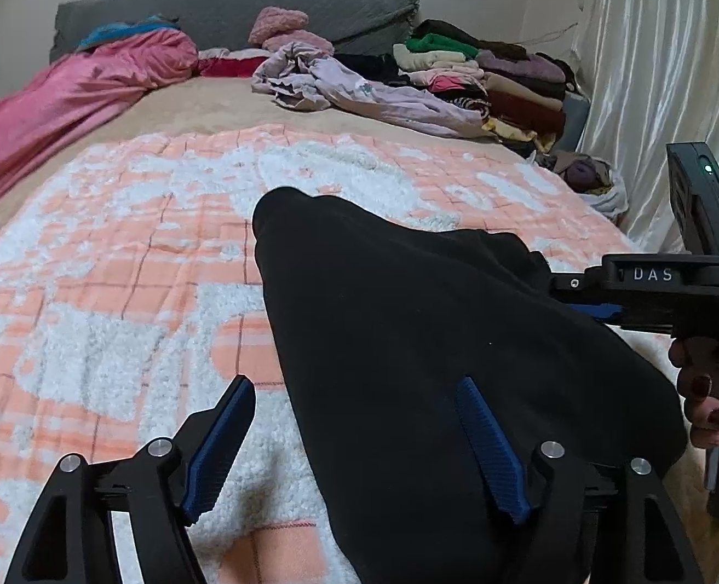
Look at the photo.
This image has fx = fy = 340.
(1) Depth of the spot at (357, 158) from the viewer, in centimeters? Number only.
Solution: 43.8
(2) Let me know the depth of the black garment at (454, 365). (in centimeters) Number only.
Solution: 16.4
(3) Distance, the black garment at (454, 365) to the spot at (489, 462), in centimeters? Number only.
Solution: 8.2
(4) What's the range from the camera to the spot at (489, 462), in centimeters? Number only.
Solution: 8.4
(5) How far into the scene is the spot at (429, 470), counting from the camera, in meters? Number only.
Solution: 0.121
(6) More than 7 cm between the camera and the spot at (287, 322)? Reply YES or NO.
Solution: YES
